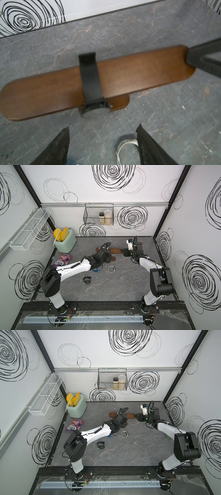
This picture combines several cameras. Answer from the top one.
Query: Along the direction of approach, how far does the black watch near x=90, y=77 lie ahead of the tips?
Options: 12 mm | 23 mm | 42 mm
Result: 42 mm
Query: lateral/vertical alignment correction for the black watch near x=90, y=77
Options: 14 mm to the left / 32 mm up | 14 mm to the left / 32 mm down
Result: 14 mm to the left / 32 mm up
Query: Where does the white watch near x=128, y=141 sit relative to the end effector, in its frame, along all three axes?
Options: 54 mm to the left / 125 mm up / 69 mm forward | 54 mm to the left / 125 mm down / 69 mm forward | 54 mm to the right / 125 mm up / 69 mm forward | 54 mm to the right / 125 mm down / 69 mm forward
Result: 54 mm to the right / 125 mm down / 69 mm forward
Query: How far in the gripper's pointing direction does the stand near x=139, y=72 lie beyond the fingertips?
Options: 53 mm | 156 mm | 90 mm | 31 mm
Result: 53 mm
Query: Q: in the gripper's own frame, how should the end effector translate to align with the stand near x=139, y=72?
Options: 46 mm to the right / 32 mm down | 46 mm to the left / 32 mm down | 46 mm to the left / 32 mm up | 46 mm to the right / 32 mm up
Result: 46 mm to the right / 32 mm up
